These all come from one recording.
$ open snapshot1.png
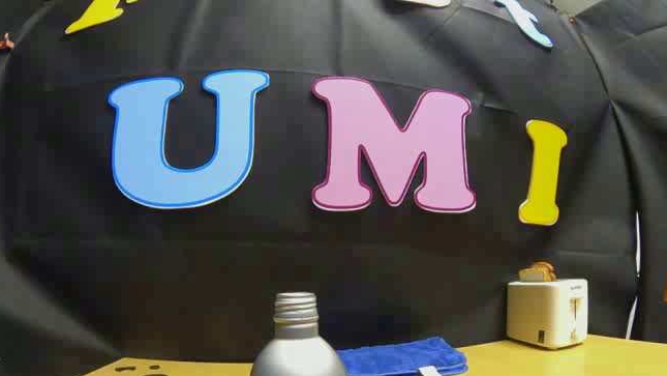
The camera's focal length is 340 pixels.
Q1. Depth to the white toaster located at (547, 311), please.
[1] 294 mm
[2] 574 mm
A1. [2] 574 mm

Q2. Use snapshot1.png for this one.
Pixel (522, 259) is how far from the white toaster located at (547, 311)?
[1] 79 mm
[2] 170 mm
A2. [2] 170 mm

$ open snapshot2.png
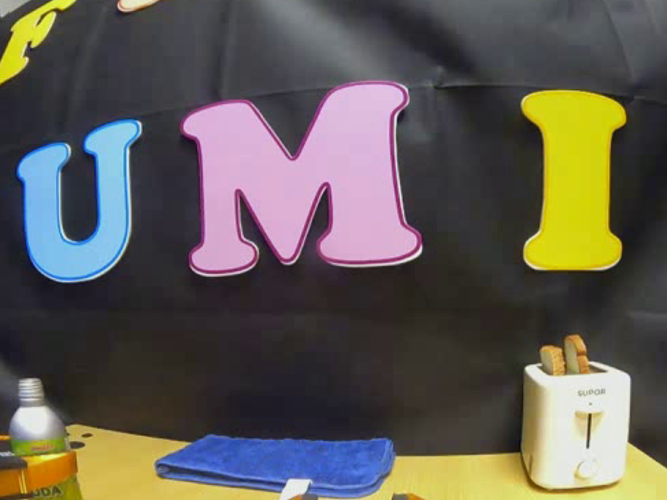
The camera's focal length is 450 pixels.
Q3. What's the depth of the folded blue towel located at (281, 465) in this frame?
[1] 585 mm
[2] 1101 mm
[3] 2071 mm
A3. [1] 585 mm

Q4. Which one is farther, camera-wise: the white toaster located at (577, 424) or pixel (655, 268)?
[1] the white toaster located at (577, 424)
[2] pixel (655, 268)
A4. [2] pixel (655, 268)

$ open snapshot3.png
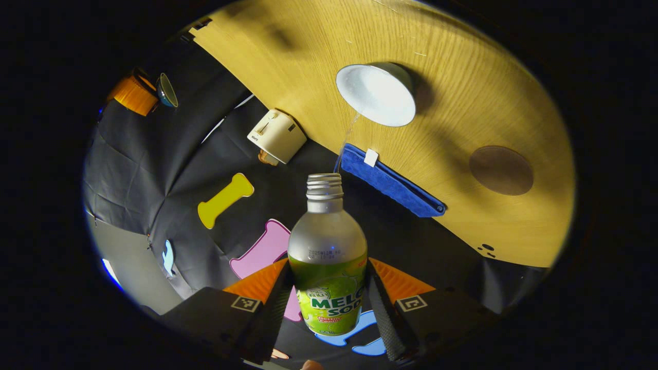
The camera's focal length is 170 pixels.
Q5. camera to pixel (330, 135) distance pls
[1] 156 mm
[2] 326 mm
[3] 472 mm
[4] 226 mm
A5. [3] 472 mm

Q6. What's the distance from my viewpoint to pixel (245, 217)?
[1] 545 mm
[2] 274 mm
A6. [1] 545 mm

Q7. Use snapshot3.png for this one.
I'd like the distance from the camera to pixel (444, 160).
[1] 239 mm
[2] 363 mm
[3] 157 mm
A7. [1] 239 mm

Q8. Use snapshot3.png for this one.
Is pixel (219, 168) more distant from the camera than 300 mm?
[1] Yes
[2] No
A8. [1] Yes

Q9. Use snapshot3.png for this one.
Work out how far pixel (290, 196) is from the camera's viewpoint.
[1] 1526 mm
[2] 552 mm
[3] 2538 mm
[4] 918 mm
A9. [2] 552 mm

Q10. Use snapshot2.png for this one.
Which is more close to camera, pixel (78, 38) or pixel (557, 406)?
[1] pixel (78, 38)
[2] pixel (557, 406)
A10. [2] pixel (557, 406)

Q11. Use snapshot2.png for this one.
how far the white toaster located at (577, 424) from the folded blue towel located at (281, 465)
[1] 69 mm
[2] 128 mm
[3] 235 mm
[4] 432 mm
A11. [4] 432 mm

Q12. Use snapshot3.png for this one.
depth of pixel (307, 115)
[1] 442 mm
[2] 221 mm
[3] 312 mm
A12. [1] 442 mm

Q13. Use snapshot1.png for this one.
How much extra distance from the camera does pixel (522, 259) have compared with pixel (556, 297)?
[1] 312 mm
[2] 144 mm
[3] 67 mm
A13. [2] 144 mm

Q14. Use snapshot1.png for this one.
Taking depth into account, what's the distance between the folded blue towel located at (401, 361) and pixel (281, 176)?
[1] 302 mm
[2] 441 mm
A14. [2] 441 mm

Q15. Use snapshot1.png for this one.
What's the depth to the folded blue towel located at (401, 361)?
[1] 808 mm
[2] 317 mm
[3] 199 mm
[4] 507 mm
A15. [4] 507 mm

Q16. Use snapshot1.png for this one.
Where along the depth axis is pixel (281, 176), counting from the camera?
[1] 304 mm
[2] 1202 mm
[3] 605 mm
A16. [3] 605 mm

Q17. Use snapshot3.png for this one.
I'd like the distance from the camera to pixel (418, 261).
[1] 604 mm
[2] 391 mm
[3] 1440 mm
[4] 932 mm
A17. [2] 391 mm

